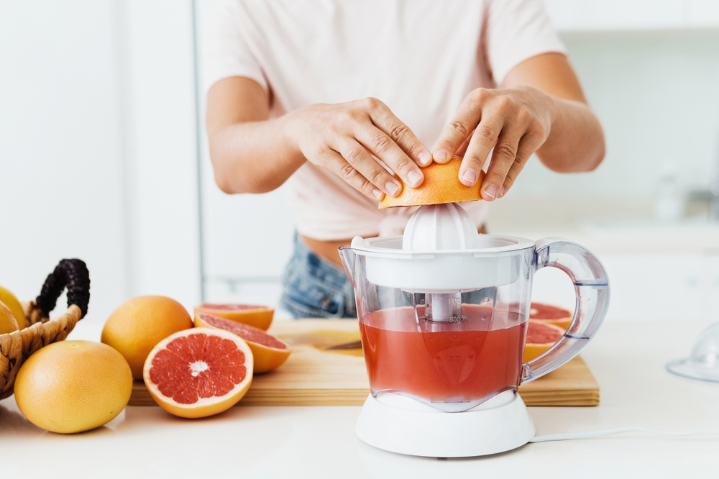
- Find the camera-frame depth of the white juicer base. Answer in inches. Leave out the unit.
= 31.7
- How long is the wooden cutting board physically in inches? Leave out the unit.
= 17.8
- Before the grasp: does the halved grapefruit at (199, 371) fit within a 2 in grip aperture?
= No
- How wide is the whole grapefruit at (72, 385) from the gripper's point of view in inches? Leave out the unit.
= 4.0
